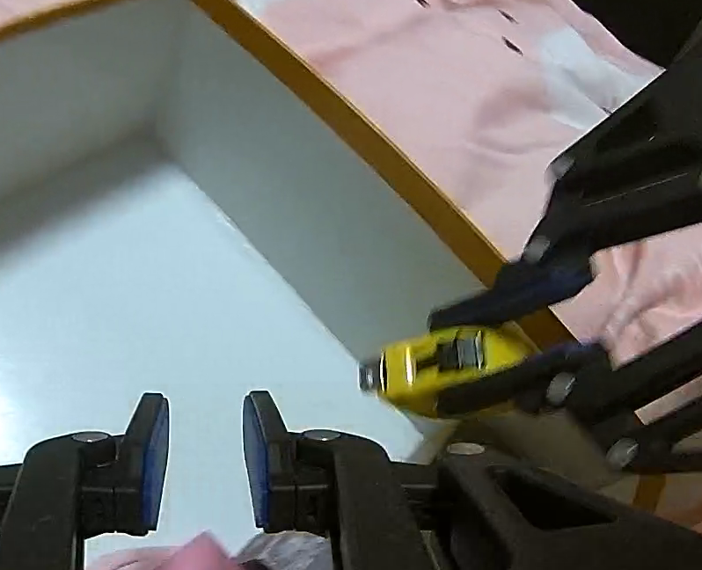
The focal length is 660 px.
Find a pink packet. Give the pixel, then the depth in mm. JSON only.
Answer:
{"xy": [205, 559], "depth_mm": 212}

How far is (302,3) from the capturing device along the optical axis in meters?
0.51

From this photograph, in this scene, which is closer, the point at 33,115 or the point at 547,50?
the point at 33,115

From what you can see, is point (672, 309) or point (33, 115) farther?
point (672, 309)

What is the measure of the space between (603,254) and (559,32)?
207mm

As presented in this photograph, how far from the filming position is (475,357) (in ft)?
0.71

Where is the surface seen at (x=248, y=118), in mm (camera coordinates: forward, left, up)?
(306, 48, 80)

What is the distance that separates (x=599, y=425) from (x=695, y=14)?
1.90 meters

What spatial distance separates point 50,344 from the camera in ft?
0.90

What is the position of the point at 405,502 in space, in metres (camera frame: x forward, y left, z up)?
(0.085, -0.008, -0.029)

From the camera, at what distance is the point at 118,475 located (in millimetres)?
99

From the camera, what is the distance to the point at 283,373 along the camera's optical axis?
1.055 ft

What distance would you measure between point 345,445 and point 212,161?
0.858 ft

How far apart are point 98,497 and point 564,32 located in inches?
18.56

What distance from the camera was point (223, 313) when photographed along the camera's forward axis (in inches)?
12.77

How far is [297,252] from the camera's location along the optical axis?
13.15 inches

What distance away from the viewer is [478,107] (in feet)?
1.21

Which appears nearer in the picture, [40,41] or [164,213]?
[40,41]

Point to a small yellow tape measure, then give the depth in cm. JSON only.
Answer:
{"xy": [442, 370], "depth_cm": 22.3}
